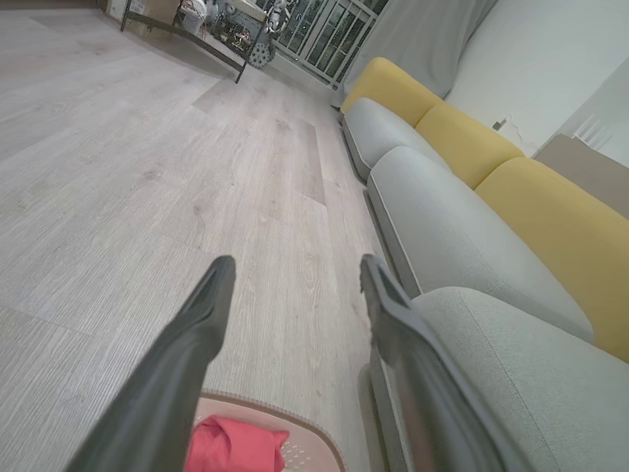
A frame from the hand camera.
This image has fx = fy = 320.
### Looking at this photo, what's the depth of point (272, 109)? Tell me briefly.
In this image, the depth of point (272, 109) is roughly 208.8 cm.

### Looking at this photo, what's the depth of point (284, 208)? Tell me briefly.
In this image, the depth of point (284, 208) is roughly 120.2 cm.

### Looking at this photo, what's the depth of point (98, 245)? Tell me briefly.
In this image, the depth of point (98, 245) is roughly 65.6 cm.

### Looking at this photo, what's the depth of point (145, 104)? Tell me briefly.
In this image, the depth of point (145, 104) is roughly 120.5 cm.

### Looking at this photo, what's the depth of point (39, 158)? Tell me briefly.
In this image, the depth of point (39, 158) is roughly 72.8 cm.

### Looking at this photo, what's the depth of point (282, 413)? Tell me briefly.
In this image, the depth of point (282, 413) is roughly 44.9 cm.

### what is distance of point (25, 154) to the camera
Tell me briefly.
The z-distance from the camera to point (25, 154) is 71.5 cm.

